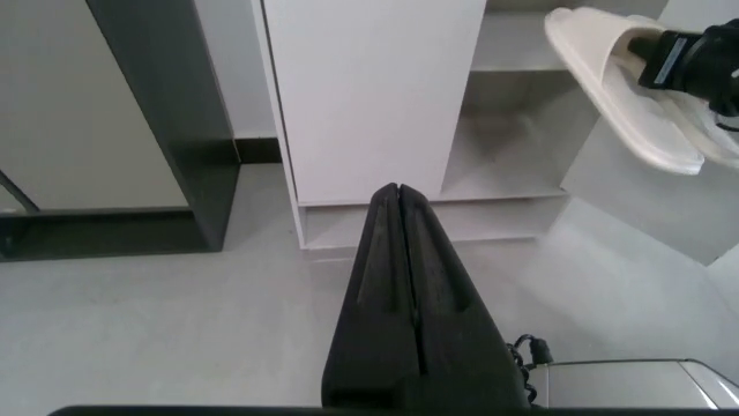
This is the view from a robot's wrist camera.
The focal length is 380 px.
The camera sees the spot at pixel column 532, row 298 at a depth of 66.7 cm.
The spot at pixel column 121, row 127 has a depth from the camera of 48.2 cm.
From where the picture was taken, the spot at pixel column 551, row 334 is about 63.0 cm away.
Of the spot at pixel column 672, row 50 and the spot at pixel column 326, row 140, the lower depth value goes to the spot at pixel column 672, row 50.
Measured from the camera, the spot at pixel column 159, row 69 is 50.0 cm away.
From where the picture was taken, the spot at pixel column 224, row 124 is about 74.6 cm away.
